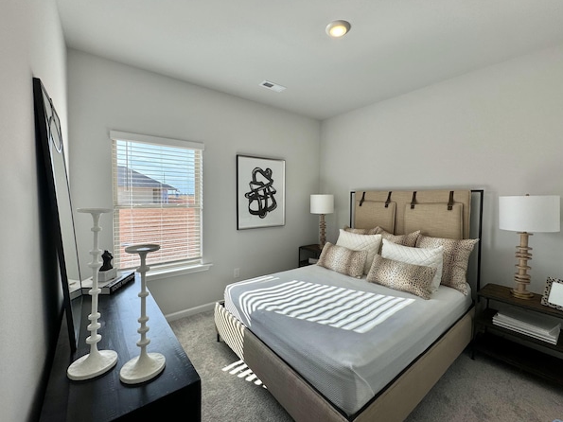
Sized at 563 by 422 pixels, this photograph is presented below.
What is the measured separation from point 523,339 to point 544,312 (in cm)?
31

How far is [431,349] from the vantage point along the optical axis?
181 centimetres

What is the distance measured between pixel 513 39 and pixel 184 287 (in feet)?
13.4

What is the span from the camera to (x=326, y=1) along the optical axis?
5.63 ft

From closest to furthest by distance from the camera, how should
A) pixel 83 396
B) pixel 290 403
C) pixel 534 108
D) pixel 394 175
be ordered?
pixel 83 396, pixel 290 403, pixel 534 108, pixel 394 175

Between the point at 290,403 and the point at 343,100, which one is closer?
the point at 290,403

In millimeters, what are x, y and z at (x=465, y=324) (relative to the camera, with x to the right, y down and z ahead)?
(1664, 1021, 2244)

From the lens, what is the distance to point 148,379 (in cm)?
94

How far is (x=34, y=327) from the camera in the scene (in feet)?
3.12

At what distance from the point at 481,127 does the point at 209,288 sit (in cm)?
364

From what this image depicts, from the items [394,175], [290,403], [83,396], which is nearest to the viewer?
[83,396]

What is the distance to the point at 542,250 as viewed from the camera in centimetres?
228

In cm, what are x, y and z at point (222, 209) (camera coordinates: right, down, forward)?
(-77, -2, 334)

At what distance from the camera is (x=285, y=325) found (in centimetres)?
176

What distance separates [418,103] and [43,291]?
3.77 metres

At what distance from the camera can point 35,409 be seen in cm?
91

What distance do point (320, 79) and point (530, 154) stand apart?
222 centimetres

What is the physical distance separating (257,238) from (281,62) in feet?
7.45

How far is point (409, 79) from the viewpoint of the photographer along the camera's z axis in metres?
2.79

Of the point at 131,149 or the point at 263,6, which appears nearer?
the point at 263,6

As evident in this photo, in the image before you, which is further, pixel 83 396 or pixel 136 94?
pixel 136 94

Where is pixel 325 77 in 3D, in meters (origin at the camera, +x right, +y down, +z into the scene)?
(0.51, -1.52, 2.80)

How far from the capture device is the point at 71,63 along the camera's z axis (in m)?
2.35
